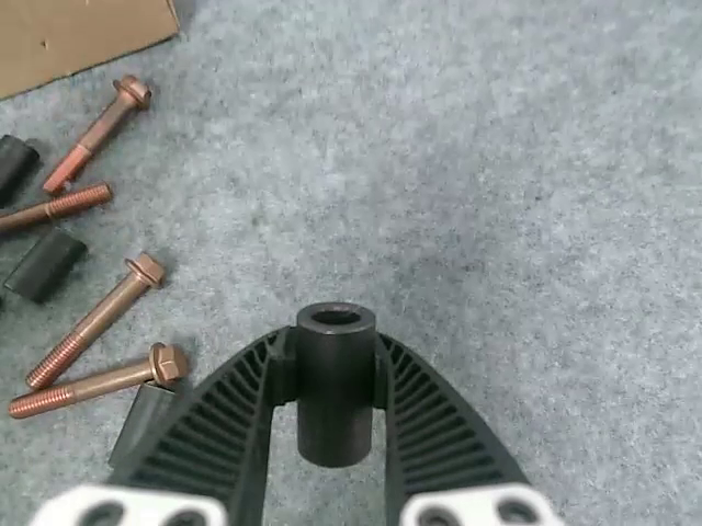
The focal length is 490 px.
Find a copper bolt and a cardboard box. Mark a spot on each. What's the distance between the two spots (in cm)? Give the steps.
Copper bolt: pixel (147, 273), depth ≈ 22.5 cm
Cardboard box: pixel (52, 38), depth ≈ 25.1 cm
Offset in the image plane ≈ 13.3 cm
Depth offset = 25.1 - 22.5 = 2.6 cm
Total distance = √(offset in the image plane² + depth offset²) = √(13.3² + 2.6²) = 13.6 cm
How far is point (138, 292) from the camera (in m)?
0.230
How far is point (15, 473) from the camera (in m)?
0.208
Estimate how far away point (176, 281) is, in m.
0.239
